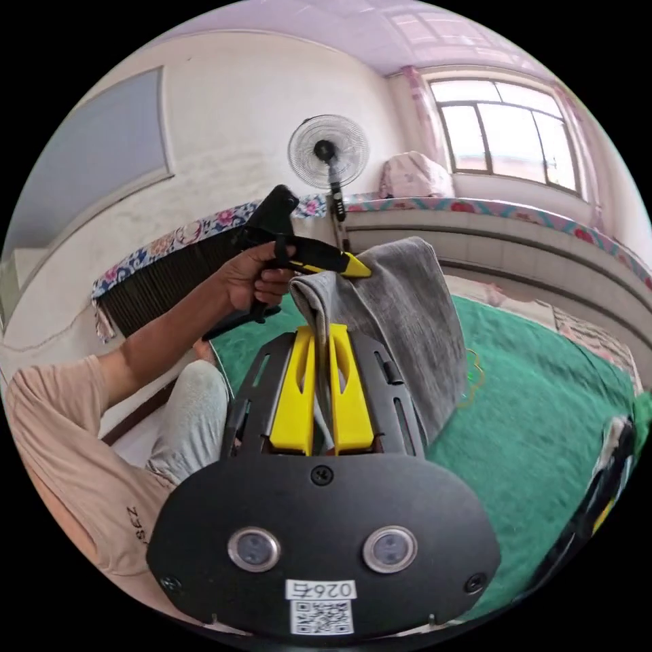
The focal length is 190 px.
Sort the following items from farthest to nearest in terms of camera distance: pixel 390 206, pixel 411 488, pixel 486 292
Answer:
pixel 390 206 → pixel 486 292 → pixel 411 488

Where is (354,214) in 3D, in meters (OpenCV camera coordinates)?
(0.266, -1.226, 1.789)

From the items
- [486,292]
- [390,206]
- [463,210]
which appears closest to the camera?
[486,292]

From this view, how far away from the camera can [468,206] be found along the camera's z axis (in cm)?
102.4

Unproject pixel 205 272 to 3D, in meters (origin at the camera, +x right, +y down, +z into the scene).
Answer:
(-0.959, -0.459, 1.282)

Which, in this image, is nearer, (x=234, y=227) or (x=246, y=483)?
(x=246, y=483)

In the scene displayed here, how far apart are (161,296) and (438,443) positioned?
1783 millimetres

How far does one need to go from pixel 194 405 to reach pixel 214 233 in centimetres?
132.6

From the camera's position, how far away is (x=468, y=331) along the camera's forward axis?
0.59 m

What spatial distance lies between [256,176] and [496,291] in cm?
201.8

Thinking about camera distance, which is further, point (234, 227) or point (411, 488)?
point (234, 227)

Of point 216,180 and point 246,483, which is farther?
point 216,180

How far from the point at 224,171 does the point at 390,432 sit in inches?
78.43

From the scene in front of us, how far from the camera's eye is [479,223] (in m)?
1.04

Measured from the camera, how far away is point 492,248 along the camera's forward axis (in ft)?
3.50

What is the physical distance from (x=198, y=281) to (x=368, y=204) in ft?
5.42

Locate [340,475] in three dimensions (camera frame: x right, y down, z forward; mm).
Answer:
(3, 40, 46)

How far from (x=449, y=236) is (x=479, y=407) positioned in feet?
4.74

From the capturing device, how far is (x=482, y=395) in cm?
39.7

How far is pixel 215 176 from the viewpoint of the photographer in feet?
3.70

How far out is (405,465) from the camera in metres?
0.05

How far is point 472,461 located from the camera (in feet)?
0.94

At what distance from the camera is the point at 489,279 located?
1.17 meters
